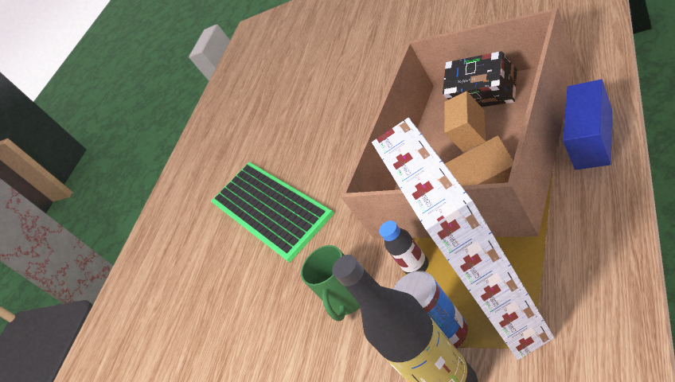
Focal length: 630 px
Prompt: Pick the nearer of the box located at [481, 79] and the keyboard located at [272, 210].
Response: The box is closer to the camera.

Prompt: Is the mug located at [331, 287] further back in the scene than the point at [399, 114]? (Y/N)
Response: N

Prompt: Which has more distance from the camera: the bottle located at [402, 329] or the point at [306, 218]?
Response: The point at [306, 218].

Prompt: How far into the scene is the point at [173, 59], counting from the camera in m?
Response: It's about 4.35 m away.

Prompt: Between the mug located at [331, 287] and the keyboard located at [272, 210], what's the distance in m?
Response: Close to 0.36 m.

